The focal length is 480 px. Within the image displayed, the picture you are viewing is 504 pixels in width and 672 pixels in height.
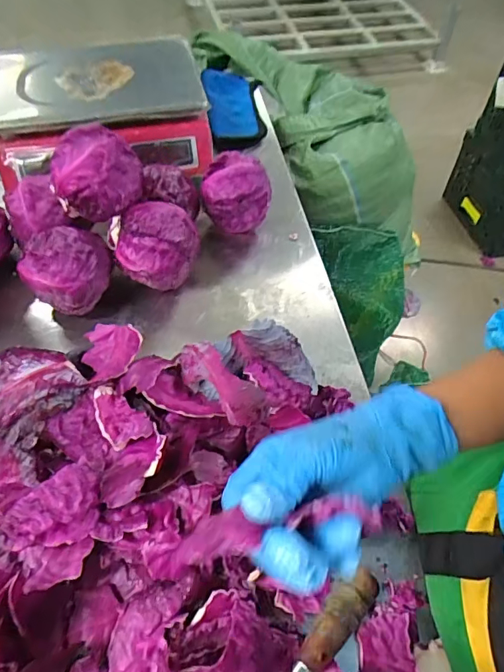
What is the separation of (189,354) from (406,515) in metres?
0.258

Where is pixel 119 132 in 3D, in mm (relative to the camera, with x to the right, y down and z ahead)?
(-181, -278, 657)

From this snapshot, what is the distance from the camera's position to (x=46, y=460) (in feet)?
1.454

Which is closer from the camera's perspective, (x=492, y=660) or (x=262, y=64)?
(x=492, y=660)

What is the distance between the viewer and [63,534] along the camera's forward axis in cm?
35.9

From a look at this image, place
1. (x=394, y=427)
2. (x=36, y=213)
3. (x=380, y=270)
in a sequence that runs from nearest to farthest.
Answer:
1. (x=394, y=427)
2. (x=36, y=213)
3. (x=380, y=270)

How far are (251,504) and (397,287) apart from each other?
98.8 cm

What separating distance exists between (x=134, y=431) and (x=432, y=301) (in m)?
1.432

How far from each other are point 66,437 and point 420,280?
1449mm

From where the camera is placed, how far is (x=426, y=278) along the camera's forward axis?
166.3cm

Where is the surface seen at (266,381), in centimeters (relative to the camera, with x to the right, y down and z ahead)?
(1.4, 4.6, 48.5)

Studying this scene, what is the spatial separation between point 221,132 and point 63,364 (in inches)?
18.47

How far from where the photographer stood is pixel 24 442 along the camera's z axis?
1.402ft

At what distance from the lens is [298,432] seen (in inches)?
11.88

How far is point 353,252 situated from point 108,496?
825 millimetres

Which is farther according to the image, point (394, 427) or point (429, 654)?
point (429, 654)

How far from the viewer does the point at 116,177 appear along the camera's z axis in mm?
513

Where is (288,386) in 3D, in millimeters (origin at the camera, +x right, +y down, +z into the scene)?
(37, 50, 483)

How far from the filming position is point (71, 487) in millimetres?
371

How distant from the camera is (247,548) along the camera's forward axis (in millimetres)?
237

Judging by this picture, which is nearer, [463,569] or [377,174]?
[463,569]

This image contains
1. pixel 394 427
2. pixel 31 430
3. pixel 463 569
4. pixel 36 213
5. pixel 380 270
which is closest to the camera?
pixel 394 427

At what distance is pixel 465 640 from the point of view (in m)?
0.330
